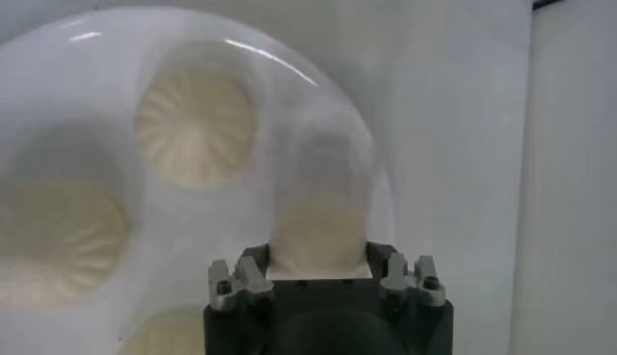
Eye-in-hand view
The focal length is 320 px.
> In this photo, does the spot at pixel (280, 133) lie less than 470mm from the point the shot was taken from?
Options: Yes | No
Yes
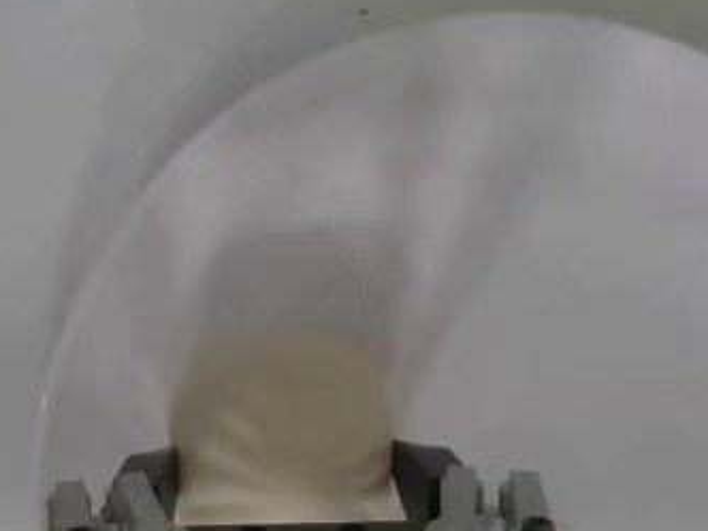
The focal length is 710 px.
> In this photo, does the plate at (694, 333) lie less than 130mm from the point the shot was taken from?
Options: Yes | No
No
